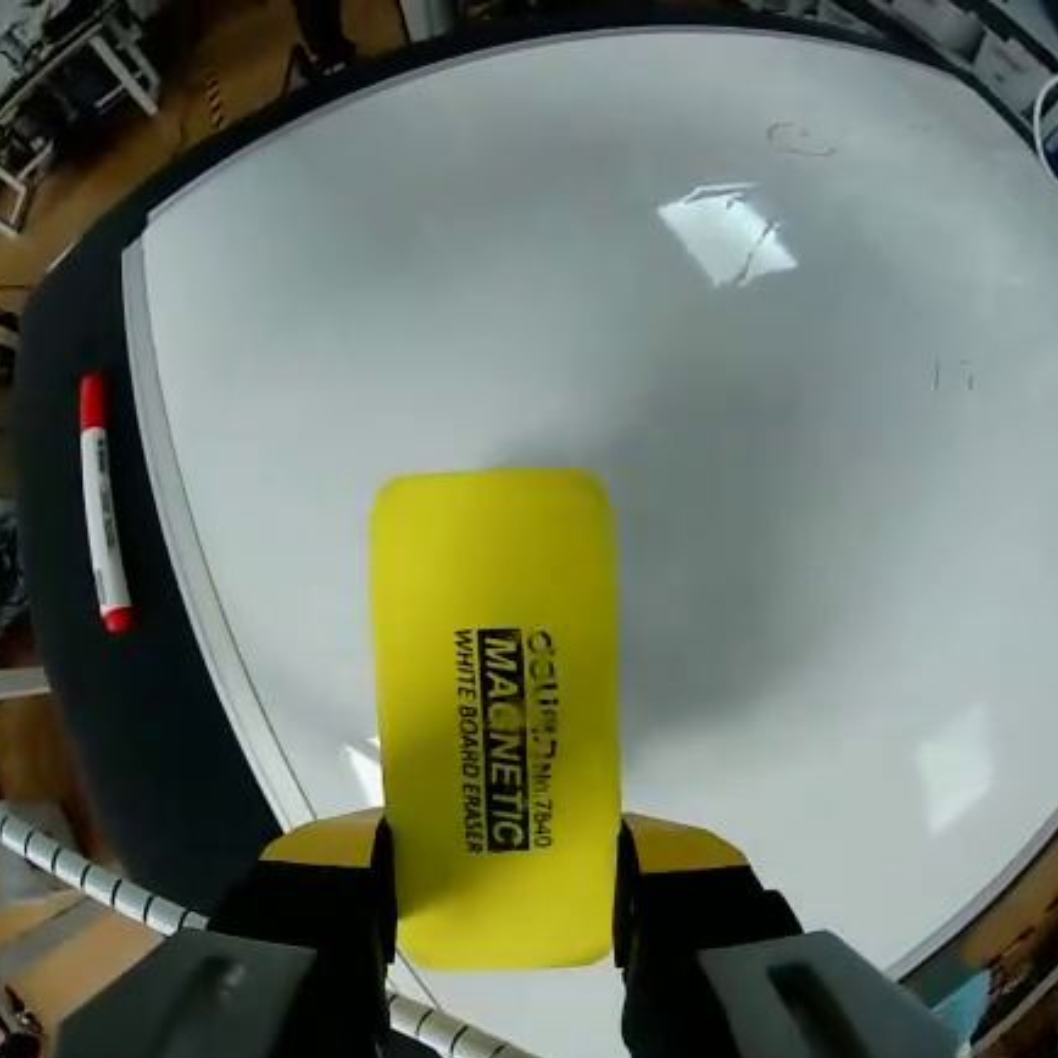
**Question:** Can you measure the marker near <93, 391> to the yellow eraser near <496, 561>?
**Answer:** 262 millimetres.

